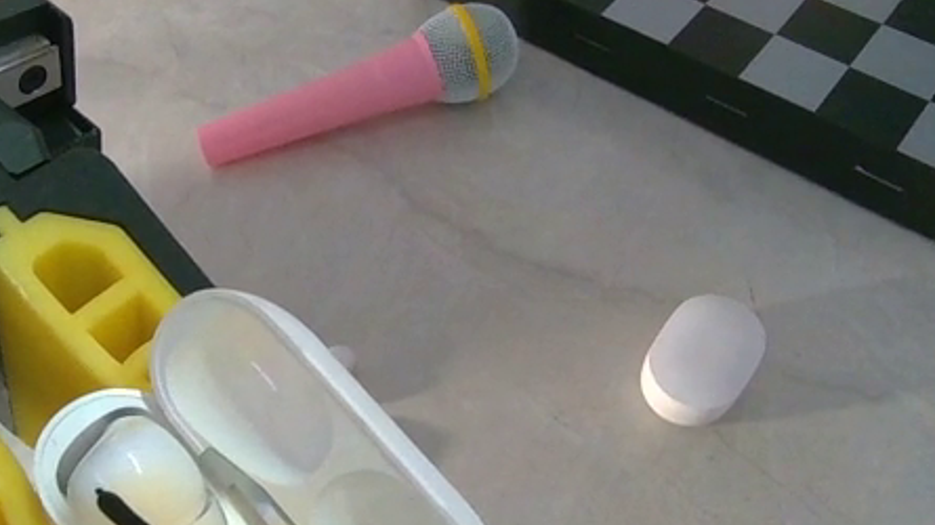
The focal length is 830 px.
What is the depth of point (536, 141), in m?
0.446
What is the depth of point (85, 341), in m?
0.119
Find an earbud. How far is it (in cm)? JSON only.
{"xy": [139, 496], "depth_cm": 9.9}
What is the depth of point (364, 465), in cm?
10.4
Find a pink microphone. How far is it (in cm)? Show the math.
Pixel: (459, 59)
Endpoints: (255, 154), (514, 29)
Apparent size = sqrt((514 - 255)**2 + (154 - 29)**2) = 288 px
Actual size ~ 15.2 cm
Depth = focal length * actual size / apparent size = 830 * 15.2 / 288 = 43.8 cm
